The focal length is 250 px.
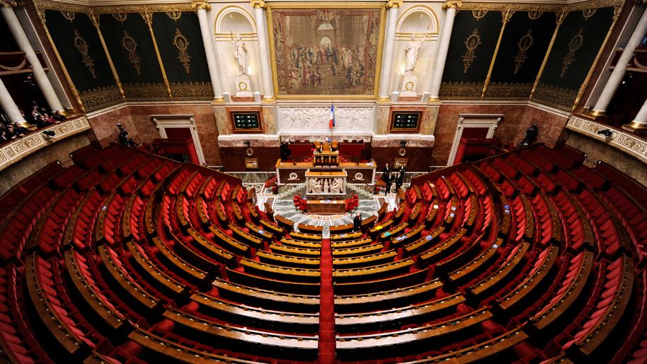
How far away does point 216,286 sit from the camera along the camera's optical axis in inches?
218

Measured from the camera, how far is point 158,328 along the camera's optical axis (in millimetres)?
4582

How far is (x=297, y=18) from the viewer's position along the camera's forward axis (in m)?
12.2

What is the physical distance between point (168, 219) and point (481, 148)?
16.2 m

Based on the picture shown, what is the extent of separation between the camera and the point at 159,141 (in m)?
14.5

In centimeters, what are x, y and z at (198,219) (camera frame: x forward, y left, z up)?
(857, 431, -131)

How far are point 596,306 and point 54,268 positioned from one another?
34.7 feet

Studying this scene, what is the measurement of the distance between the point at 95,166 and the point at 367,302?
12.5 metres

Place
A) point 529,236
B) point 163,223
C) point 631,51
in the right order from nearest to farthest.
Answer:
point 529,236 < point 163,223 < point 631,51

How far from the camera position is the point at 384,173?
1320 cm

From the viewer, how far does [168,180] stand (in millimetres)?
10453

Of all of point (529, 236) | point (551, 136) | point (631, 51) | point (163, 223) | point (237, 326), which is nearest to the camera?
point (237, 326)

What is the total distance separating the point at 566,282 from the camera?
5.13 metres

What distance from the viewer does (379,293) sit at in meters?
5.46

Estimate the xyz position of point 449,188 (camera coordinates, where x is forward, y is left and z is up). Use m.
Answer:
(10.47, -5.30, -0.25)

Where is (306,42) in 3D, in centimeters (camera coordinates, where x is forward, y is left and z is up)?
(1266, 88, 713)

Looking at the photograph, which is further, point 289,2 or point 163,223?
point 289,2

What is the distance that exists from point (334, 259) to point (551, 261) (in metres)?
4.94

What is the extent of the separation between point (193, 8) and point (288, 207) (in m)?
10.6

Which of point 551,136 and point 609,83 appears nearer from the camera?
point 609,83

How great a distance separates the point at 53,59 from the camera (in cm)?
1038

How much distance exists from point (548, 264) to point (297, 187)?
10672 mm
